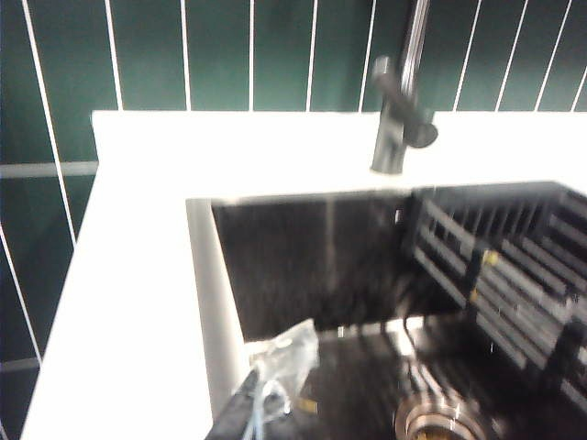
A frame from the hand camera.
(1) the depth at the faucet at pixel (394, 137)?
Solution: 50.1 cm
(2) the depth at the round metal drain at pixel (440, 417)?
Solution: 45.9 cm
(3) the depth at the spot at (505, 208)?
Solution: 50.8 cm
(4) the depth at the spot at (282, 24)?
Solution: 50.3 cm
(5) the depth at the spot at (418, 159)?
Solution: 60.7 cm
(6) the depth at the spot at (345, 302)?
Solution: 53.8 cm
